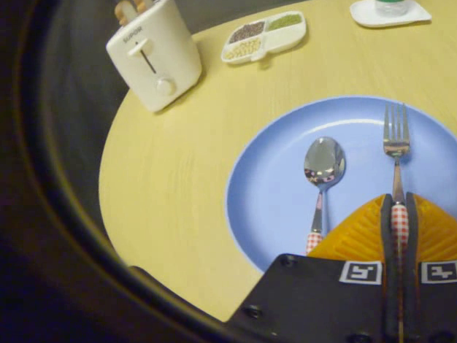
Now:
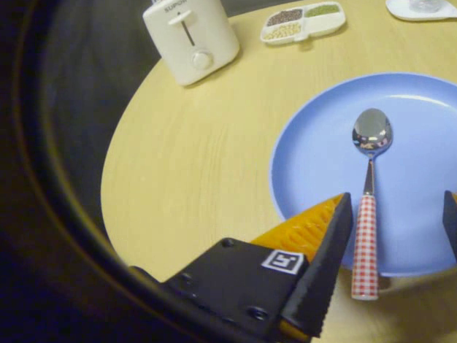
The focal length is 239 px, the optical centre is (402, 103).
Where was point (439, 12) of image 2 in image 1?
[406, 16]
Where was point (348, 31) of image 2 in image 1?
[309, 44]
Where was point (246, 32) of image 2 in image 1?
[210, 50]
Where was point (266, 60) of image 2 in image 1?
[227, 80]
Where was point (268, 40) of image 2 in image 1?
[228, 60]
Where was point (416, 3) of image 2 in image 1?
[382, 7]
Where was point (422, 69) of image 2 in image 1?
[382, 83]
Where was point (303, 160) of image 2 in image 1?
[259, 192]
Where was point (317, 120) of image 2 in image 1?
[270, 150]
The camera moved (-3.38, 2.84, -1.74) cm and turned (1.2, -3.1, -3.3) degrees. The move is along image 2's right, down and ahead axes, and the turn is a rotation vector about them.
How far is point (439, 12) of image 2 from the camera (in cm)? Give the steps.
Match in image 1: (406, 16)
Lens distortion: too large to triangulate
Estimated depth ≈ 45.6 cm
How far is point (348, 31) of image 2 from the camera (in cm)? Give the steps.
Match in image 1: (309, 44)
Lens distortion: too large to triangulate
Estimated depth ≈ 38.7 cm
